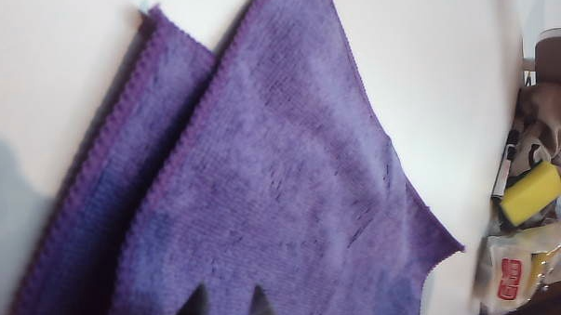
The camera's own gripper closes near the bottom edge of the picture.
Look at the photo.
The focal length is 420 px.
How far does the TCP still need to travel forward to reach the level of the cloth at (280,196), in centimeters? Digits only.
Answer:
7.1
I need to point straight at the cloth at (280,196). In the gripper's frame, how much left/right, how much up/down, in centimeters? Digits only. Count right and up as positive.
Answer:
1.2, -2.6
